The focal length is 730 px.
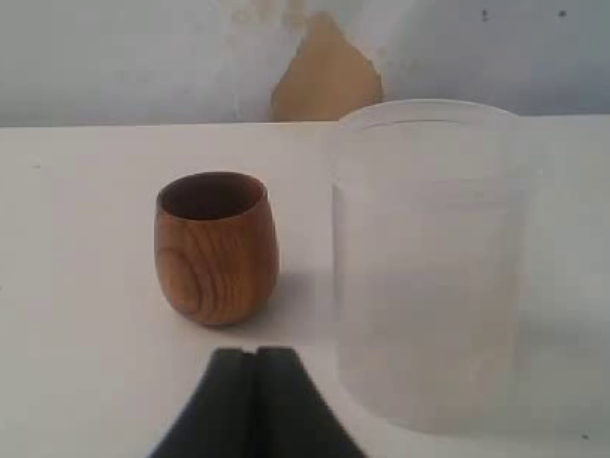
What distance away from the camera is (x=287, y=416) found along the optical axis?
0.309 ft

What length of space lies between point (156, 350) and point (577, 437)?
22.5 centimetres

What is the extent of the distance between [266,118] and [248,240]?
0.352 meters

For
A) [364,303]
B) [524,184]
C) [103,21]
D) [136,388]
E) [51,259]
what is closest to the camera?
[524,184]

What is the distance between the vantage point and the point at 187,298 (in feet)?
1.399

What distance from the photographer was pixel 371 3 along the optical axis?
66.1 centimetres

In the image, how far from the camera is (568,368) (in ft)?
1.363

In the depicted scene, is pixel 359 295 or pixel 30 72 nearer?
pixel 359 295

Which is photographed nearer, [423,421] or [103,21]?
[423,421]

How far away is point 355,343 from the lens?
37.9 centimetres

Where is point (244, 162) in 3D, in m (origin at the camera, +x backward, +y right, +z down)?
(-0.638, -0.053, -0.058)

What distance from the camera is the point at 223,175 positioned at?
17.29 inches

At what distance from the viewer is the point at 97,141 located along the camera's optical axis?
0.685 meters

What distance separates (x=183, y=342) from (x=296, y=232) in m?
0.136

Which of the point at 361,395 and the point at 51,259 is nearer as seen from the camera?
the point at 361,395

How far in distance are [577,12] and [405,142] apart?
0.392m

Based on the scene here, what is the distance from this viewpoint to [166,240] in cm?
40.8

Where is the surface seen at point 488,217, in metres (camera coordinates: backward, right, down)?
(-0.318, 0.076, -0.005)

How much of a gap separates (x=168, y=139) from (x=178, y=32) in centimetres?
10.2

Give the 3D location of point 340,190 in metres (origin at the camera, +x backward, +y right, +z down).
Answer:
(-0.334, 0.016, -0.017)

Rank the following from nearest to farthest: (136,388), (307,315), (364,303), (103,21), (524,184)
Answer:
(524,184), (364,303), (136,388), (307,315), (103,21)

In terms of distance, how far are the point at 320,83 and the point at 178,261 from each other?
0.349 m

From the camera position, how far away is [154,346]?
431 millimetres
